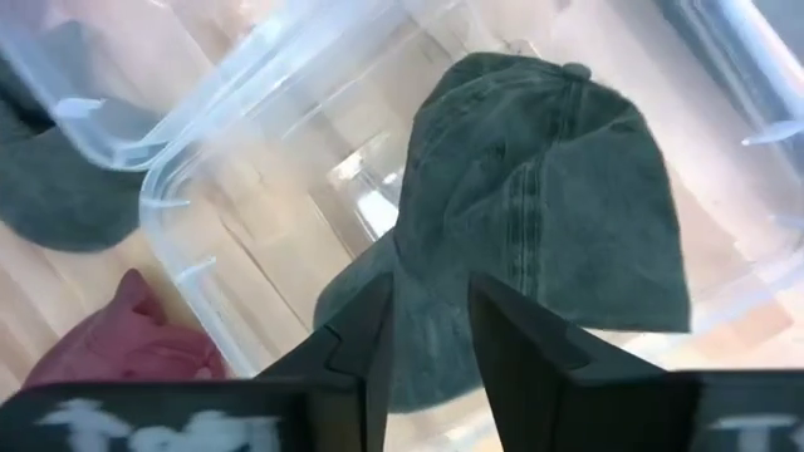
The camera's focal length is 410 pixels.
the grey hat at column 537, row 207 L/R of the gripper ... Right.
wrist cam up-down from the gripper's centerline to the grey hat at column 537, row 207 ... 0.003 m up.
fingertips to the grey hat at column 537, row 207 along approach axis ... 0.067 m.
